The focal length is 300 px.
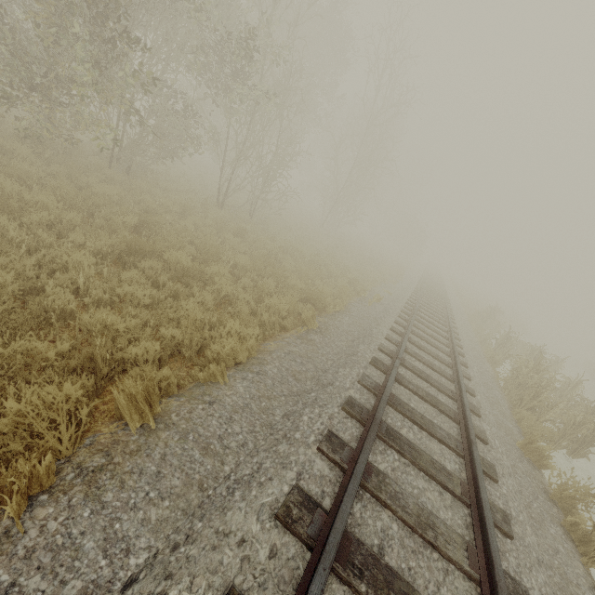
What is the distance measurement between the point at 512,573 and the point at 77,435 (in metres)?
4.76

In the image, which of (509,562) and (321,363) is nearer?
(509,562)

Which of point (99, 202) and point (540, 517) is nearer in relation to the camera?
point (540, 517)

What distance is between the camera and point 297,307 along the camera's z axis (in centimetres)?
778

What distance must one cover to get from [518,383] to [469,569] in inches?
372

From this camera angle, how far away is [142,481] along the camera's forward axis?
8.20ft

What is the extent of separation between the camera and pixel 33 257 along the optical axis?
4734 millimetres

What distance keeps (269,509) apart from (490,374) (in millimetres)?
10513

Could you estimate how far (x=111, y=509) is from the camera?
224cm

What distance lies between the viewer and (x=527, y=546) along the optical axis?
12.2ft

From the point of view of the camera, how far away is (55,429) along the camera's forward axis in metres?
2.78

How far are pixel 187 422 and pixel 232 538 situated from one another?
1.23 m

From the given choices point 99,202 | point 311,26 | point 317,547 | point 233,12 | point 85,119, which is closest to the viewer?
point 317,547

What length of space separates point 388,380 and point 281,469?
293 centimetres

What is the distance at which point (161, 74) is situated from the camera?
36.0 feet

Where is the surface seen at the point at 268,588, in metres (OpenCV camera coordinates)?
(-0.21, 2.08, 2.13)

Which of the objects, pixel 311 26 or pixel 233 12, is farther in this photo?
pixel 311 26

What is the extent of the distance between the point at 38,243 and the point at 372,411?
646cm

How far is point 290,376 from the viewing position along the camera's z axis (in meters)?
4.77

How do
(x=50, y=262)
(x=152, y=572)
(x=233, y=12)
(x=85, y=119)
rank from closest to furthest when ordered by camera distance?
(x=152, y=572) < (x=50, y=262) < (x=85, y=119) < (x=233, y=12)

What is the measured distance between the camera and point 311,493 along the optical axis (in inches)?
116
